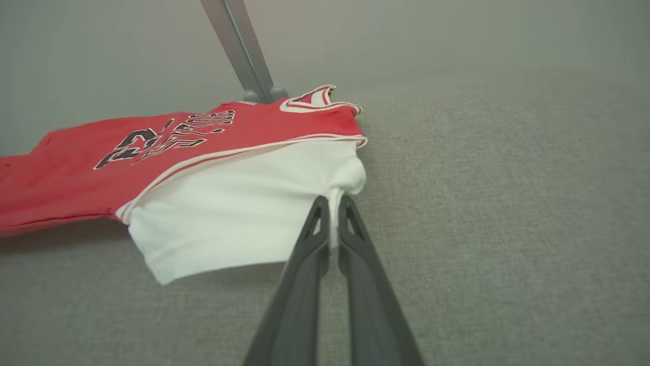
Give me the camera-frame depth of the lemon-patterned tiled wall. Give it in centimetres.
I don't see the lemon-patterned tiled wall anywhere in the frame.

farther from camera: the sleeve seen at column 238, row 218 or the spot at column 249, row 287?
The spot at column 249, row 287 is the more distant one.

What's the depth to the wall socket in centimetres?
I can't spot any wall socket.

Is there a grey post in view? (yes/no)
yes

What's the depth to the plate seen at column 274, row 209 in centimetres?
I'd need a view that shows the plate, and this one doesn't.

